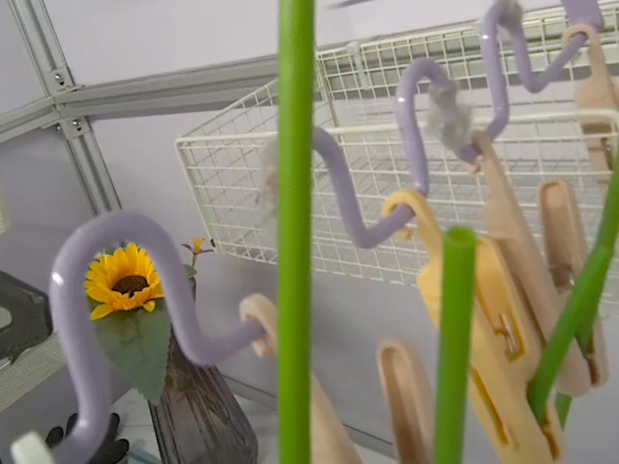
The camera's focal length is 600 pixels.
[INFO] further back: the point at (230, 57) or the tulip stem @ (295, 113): The point at (230, 57).
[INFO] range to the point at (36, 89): 30.7 inches.
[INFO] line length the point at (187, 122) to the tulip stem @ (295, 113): 23.9 inches.
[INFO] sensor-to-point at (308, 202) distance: 3.2 inches.
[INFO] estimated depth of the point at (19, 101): 30.2 inches.
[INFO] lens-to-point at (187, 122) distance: 26.0 inches.
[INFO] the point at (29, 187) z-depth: 31.3 inches.
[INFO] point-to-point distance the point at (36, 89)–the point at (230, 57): 14.4 inches.
